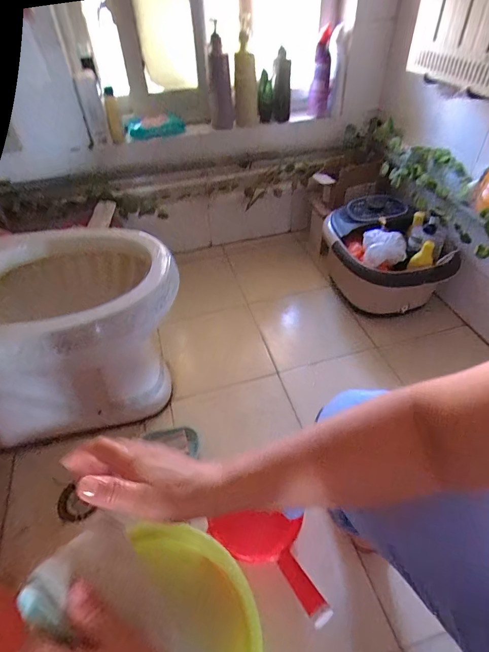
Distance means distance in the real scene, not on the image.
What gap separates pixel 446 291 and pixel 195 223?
2.971 feet

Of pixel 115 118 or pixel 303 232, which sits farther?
pixel 303 232

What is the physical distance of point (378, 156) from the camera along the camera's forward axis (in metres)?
1.183

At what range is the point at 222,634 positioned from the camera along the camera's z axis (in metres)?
0.560

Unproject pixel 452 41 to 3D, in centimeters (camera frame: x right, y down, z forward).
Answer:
(40.8, -55.7, 73.1)

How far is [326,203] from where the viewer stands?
1.357m

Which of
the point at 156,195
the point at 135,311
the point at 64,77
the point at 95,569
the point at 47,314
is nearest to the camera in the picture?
the point at 95,569

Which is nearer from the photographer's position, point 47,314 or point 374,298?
point 47,314

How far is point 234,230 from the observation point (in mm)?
1515

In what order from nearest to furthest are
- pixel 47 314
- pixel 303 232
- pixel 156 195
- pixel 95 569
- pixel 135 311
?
1. pixel 95 569
2. pixel 135 311
3. pixel 47 314
4. pixel 156 195
5. pixel 303 232

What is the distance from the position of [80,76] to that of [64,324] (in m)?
0.843

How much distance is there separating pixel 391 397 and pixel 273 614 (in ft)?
1.715

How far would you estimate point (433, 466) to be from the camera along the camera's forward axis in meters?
0.299

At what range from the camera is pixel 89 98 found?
3.460ft

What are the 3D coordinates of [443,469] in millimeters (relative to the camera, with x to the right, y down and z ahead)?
(158, 114, 297)

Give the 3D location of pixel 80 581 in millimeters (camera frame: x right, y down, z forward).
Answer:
(-120, 187, 273)

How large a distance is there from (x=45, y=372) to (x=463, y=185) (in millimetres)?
1071

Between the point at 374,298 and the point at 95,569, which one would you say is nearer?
the point at 95,569

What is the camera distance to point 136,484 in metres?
0.288

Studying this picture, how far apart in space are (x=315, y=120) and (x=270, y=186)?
25.7 cm

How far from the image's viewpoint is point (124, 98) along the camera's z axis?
3.945 ft

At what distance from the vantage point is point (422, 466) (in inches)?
11.89

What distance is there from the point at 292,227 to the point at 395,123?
0.499 metres
